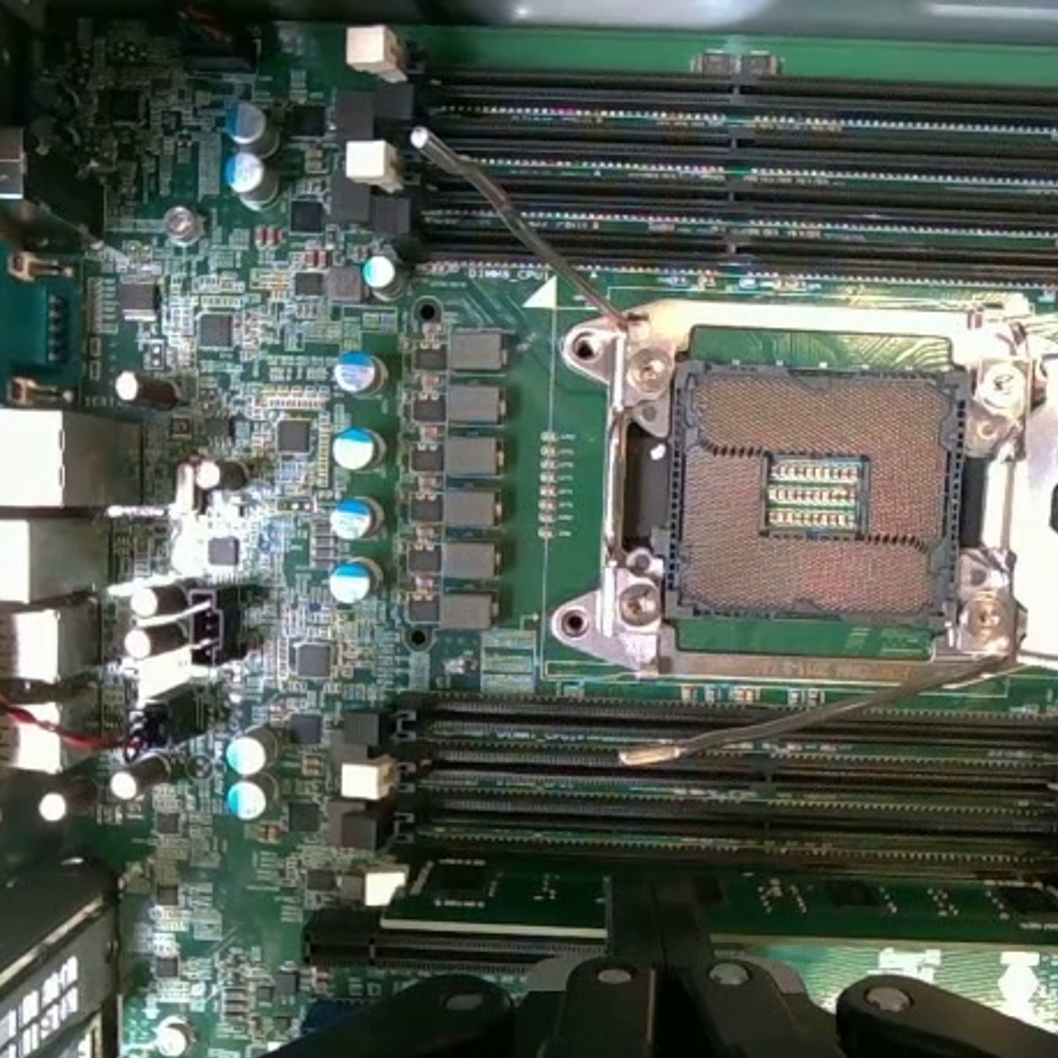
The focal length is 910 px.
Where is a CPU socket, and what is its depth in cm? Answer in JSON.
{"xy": [858, 495], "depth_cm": 18.3}
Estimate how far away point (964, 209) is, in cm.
17.9
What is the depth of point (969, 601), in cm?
18.3
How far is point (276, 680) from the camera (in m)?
0.189
